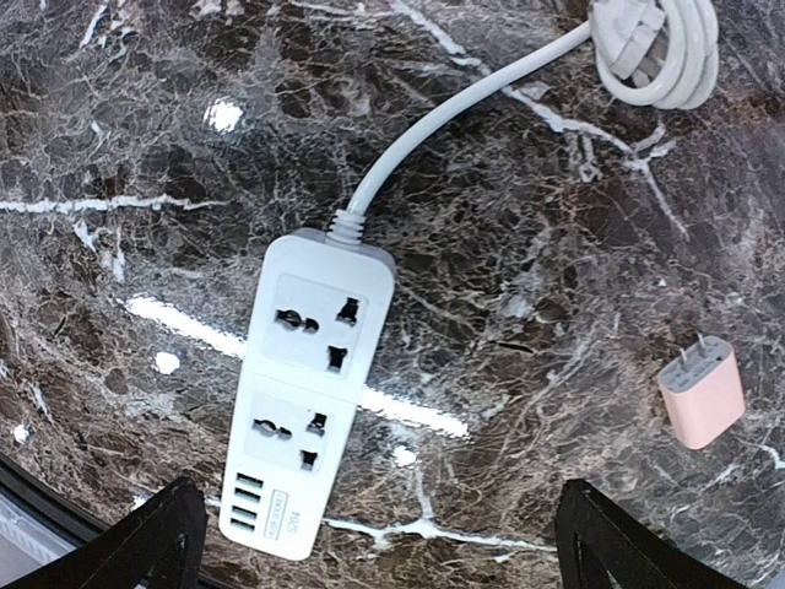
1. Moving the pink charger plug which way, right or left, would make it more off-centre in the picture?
right
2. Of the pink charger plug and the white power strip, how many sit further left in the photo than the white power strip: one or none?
none
